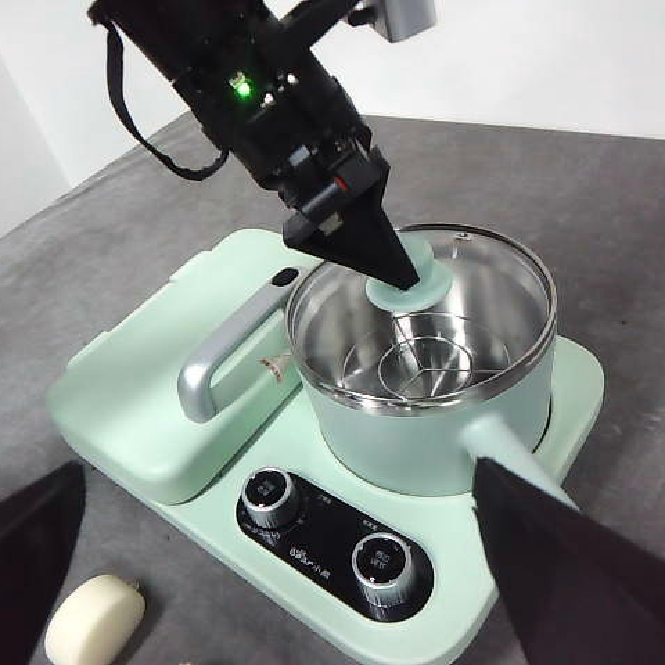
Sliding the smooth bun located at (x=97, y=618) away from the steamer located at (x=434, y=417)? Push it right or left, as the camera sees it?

Left

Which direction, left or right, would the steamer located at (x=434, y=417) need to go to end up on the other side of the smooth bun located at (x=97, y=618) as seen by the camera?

Left

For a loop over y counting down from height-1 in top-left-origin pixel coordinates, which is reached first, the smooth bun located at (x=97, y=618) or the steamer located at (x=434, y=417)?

The smooth bun

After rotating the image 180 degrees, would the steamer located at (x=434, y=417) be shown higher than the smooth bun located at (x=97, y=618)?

No

